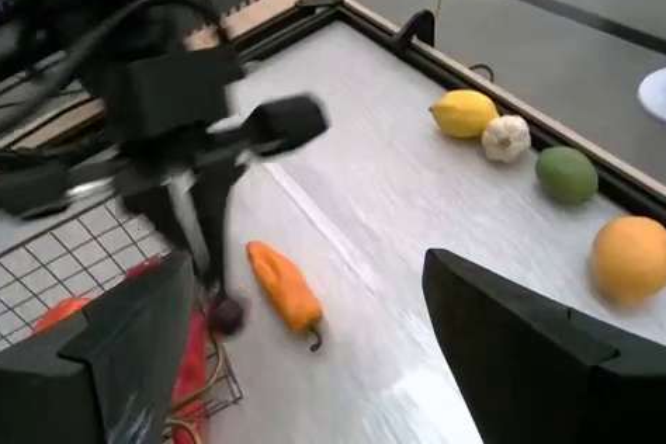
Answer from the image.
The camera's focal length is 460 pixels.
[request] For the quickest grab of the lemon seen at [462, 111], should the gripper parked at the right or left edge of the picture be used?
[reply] right
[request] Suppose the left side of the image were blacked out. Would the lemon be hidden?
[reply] no
